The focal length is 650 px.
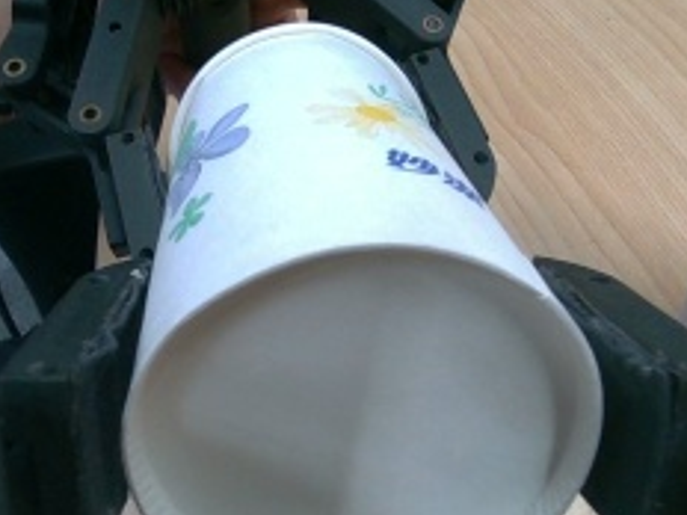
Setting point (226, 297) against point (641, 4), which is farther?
point (641, 4)

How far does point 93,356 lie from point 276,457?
0.024 m

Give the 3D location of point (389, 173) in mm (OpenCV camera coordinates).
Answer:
(5, -10, 76)

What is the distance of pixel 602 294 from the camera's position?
0.305ft

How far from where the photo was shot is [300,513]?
0.076 meters

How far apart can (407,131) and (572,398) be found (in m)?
0.040

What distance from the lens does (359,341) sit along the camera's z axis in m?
0.069

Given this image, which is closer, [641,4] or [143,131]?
[143,131]

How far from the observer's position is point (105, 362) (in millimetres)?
71

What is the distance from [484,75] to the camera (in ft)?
1.223

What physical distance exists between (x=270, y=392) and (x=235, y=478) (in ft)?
0.040

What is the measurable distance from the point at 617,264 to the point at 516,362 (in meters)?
0.218

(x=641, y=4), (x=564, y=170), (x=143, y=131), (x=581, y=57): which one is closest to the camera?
(x=143, y=131)

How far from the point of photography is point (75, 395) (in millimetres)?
64

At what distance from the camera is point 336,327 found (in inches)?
2.68

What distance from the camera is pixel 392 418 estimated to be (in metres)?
0.073

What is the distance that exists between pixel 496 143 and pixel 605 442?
0.871 feet

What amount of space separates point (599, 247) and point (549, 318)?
225mm

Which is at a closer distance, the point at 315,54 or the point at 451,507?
the point at 451,507

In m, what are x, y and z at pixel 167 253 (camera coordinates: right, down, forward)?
(-0.023, -0.001, 0.081)

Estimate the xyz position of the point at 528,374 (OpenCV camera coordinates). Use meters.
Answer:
(0.020, 0.013, 0.074)

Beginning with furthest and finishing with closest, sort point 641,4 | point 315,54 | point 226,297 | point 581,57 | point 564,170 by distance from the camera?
point 641,4
point 581,57
point 564,170
point 315,54
point 226,297

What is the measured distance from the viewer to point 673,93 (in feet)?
1.123
